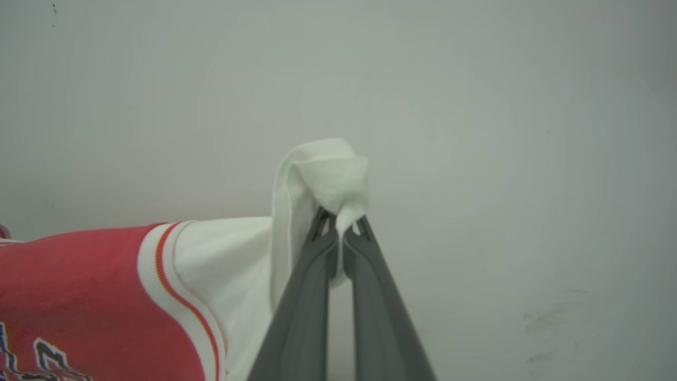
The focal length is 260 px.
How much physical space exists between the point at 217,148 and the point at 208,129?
0.023 metres

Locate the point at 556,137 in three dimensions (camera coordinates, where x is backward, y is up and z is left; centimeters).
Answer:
(-29.5, 5.9, -25.8)

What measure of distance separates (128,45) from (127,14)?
0.101 ft

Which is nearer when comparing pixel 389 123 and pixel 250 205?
pixel 389 123

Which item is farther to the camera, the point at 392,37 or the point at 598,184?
the point at 598,184

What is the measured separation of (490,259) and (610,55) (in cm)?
27.5

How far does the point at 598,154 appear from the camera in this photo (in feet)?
0.986

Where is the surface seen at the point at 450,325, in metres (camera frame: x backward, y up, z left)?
(-0.391, -0.213, -0.175)

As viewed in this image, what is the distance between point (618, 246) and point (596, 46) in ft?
0.913

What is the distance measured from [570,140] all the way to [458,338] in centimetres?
32.6

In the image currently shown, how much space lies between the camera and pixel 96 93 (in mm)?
277

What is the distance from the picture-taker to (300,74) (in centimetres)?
27.4

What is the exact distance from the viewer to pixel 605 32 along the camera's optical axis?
0.256 metres

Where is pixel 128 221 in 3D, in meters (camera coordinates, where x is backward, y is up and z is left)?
(-0.331, -0.045, 0.277)

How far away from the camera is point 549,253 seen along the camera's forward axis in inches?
13.68

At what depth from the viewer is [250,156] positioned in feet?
0.994

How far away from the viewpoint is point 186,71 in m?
0.271

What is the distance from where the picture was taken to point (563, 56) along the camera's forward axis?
0.266 m

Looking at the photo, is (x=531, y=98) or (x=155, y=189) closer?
(x=531, y=98)

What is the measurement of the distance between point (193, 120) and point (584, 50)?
1.443 ft

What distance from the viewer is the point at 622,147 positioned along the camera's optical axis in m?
0.297
